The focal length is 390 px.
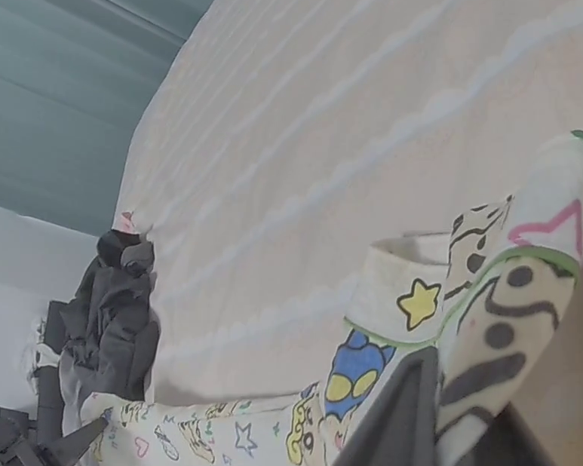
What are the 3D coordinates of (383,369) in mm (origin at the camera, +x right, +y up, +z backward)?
(35, -56, -157)

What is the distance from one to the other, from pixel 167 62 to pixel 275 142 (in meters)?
1.396

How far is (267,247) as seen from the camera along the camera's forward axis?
12.70 inches

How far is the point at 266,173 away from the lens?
0.360 m

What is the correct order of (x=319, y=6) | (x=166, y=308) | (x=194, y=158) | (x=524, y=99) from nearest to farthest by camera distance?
(x=524, y=99) → (x=319, y=6) → (x=166, y=308) → (x=194, y=158)

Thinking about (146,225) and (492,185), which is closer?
(492,185)

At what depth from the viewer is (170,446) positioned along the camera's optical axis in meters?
0.336

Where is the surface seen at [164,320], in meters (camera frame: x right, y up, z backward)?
(-0.168, -0.115, -0.537)

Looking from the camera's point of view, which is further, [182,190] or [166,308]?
[182,190]

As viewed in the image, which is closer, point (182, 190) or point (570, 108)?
point (570, 108)

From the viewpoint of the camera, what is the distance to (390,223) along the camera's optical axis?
20.5 cm

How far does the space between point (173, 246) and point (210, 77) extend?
1.068 ft

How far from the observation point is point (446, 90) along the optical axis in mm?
189

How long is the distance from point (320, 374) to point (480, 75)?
0.189m

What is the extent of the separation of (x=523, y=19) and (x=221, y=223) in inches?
13.81

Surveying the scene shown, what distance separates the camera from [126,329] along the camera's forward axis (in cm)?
54.2

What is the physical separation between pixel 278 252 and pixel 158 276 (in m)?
0.370

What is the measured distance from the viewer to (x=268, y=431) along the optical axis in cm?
22.4

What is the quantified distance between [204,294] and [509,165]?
349 millimetres

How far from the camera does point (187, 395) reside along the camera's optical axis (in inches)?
16.22

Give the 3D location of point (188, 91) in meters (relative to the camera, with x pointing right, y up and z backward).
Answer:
(-0.239, 0.296, -0.849)

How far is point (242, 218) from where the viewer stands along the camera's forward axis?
0.383 m

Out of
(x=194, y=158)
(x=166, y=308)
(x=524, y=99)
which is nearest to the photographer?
(x=524, y=99)
